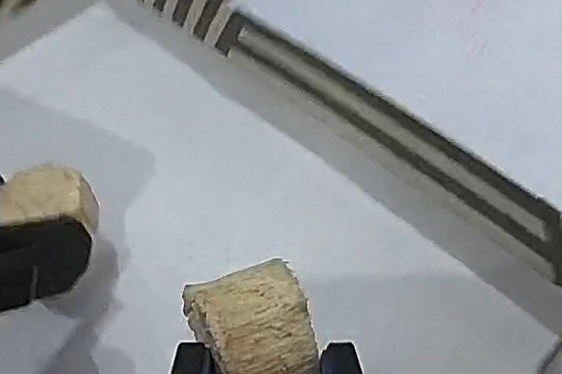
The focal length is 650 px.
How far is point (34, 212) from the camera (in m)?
0.155
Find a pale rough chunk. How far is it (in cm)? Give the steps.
Location: (250, 317)
Edges: (212, 355), (310, 322)
Span in the image = √((310 - 212)² + (355 - 322)²) = 103 px
Actual span ≈ 1.9 cm
Distance from the camera = focal length × actual span / span in the image = 650 × 1.9 / 103 = 12.0 cm
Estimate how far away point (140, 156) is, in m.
0.200
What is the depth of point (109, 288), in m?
0.171
